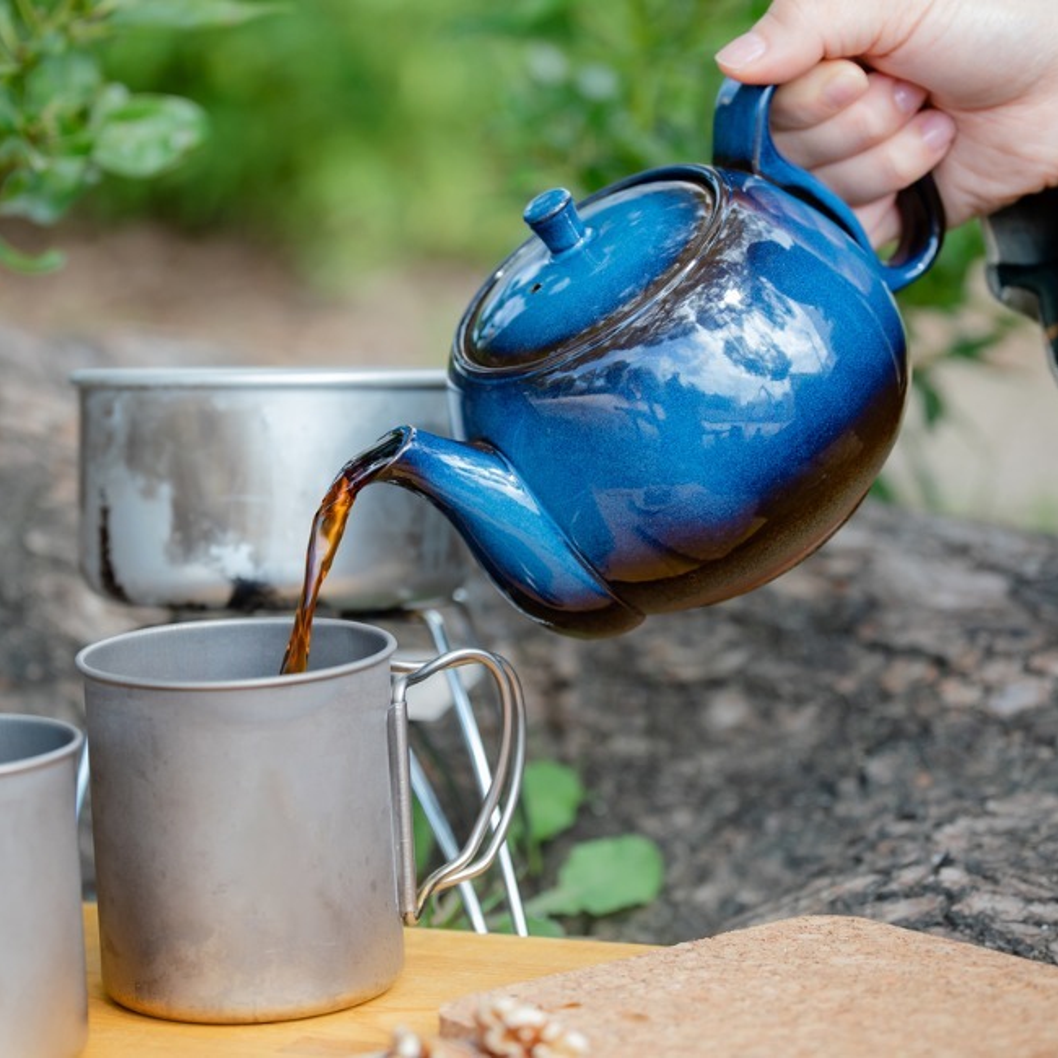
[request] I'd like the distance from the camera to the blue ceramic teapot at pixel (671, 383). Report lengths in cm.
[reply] It's 61.7 cm away.
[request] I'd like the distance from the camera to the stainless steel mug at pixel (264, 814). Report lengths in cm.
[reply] It's 58.4 cm away.
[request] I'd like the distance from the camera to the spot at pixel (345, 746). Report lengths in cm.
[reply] It's 59.3 cm away.
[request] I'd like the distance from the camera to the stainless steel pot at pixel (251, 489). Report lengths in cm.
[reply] It's 73.1 cm away.
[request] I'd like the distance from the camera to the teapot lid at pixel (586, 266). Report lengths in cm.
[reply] It's 64.0 cm away.
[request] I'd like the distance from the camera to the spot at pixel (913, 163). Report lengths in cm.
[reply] It's 74.9 cm away.
